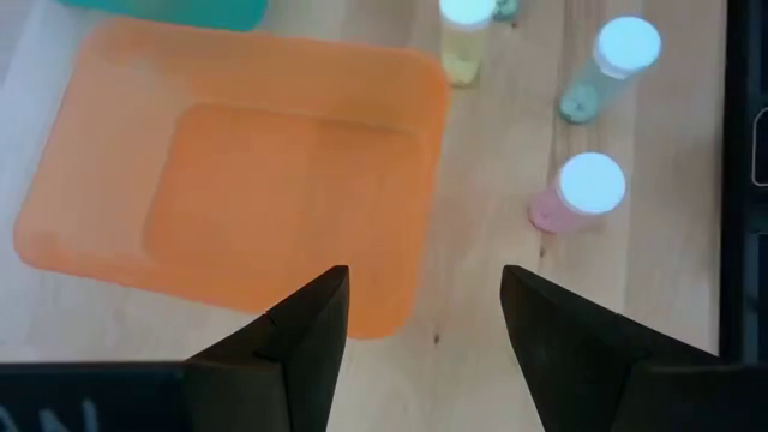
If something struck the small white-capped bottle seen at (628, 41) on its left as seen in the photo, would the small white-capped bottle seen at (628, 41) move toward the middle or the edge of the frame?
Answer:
The edge.
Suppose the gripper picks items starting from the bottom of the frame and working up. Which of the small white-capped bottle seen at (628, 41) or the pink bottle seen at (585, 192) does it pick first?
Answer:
The pink bottle.
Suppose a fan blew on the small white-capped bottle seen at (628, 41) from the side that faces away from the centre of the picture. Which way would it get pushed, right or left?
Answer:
Left.
